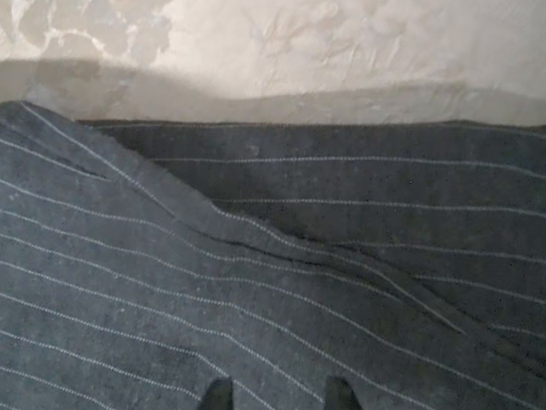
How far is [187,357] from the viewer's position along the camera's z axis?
14.5 centimetres

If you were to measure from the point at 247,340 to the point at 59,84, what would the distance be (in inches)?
4.77

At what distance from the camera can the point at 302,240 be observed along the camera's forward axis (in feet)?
0.449

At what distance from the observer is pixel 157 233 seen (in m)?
0.144

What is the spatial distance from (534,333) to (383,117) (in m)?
0.074

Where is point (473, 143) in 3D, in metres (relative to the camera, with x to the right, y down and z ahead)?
(0.063, -0.018, 0.131)

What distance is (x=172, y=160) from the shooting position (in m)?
0.153

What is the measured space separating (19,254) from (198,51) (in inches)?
3.76

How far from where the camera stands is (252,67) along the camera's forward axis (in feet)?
0.495

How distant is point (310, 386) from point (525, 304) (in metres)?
0.066

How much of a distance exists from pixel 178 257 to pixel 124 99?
0.211 feet

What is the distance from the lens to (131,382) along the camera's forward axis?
149 millimetres

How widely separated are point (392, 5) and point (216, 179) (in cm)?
8.2

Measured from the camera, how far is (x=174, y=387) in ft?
0.475

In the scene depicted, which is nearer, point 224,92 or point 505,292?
point 505,292

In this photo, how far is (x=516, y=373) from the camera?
11.6 centimetres

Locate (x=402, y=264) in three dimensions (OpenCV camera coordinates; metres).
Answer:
(0.040, 0.017, 0.132)

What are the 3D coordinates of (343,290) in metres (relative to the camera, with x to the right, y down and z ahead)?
(0.021, 0.024, 0.130)

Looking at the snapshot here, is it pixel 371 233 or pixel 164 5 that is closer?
pixel 371 233

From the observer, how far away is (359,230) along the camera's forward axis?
0.136 metres

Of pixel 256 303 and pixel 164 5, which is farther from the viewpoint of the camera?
pixel 164 5
